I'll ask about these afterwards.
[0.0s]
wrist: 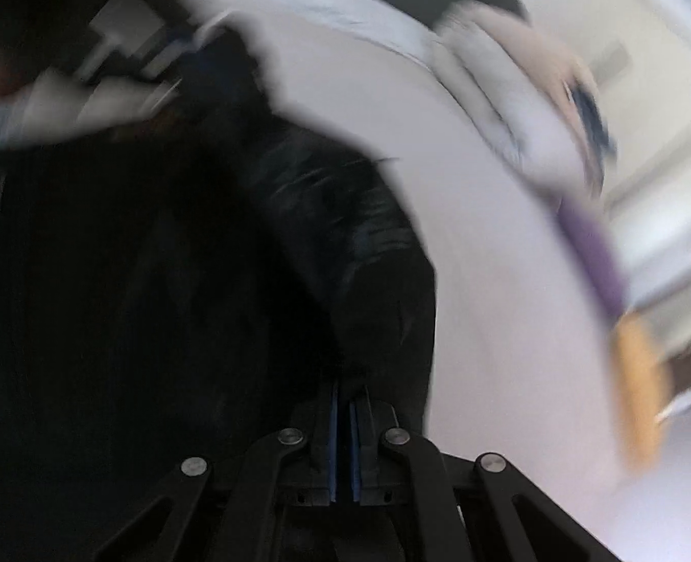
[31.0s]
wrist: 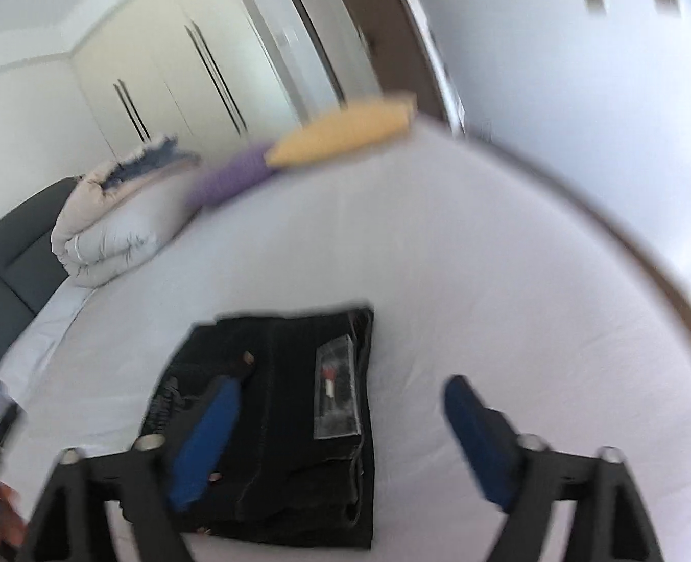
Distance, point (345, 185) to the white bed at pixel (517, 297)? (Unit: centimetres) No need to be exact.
48 cm
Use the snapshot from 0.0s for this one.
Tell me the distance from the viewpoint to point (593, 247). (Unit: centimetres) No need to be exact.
73 cm
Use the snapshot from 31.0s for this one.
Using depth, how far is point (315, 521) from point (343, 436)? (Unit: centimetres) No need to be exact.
6 cm
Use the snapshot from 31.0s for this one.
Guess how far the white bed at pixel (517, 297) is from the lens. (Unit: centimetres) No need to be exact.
25 cm
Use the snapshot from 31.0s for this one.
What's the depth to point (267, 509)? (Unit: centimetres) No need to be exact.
16 cm
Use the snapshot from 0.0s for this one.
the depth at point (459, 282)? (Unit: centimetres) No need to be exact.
30 cm
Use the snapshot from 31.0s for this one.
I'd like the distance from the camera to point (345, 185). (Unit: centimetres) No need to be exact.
65 cm
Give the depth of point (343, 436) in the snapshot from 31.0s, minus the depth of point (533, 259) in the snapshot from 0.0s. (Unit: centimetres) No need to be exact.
-30 cm
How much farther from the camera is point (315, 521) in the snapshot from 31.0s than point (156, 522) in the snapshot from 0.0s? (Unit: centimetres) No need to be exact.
11 cm
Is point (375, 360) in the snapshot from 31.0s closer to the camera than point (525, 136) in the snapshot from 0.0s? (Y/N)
Y
